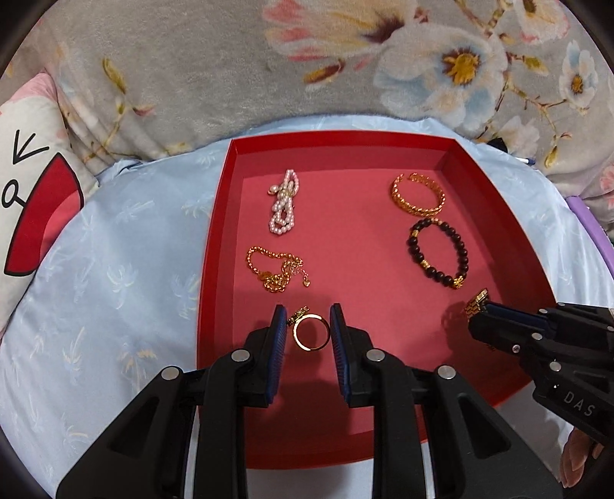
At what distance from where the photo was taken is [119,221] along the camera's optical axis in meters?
0.198

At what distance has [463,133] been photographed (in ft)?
1.005

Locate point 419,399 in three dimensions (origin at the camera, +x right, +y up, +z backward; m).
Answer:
(0.039, -0.052, -0.062)

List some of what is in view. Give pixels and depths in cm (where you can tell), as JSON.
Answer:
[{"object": "red tray", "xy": [215, 246], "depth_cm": 13.9}, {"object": "gold ring", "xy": [312, 332]}]

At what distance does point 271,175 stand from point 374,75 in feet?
0.644

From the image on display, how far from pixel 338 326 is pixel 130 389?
160 millimetres

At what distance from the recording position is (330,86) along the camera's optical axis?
0.256 metres

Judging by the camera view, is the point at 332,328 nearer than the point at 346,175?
Yes

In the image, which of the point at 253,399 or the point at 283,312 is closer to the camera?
the point at 253,399

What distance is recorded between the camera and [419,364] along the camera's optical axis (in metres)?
0.132

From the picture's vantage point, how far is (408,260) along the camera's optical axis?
177 millimetres

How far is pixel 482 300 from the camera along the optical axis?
126 millimetres

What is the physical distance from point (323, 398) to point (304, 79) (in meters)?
0.330

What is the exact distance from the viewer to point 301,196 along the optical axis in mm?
216

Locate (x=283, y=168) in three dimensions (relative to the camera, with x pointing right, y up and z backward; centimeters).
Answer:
(-2.4, 8.1, -22.9)

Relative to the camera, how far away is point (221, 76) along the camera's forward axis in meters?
0.226

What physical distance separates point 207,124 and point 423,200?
0.301m

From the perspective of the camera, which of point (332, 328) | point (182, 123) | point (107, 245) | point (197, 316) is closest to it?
point (332, 328)
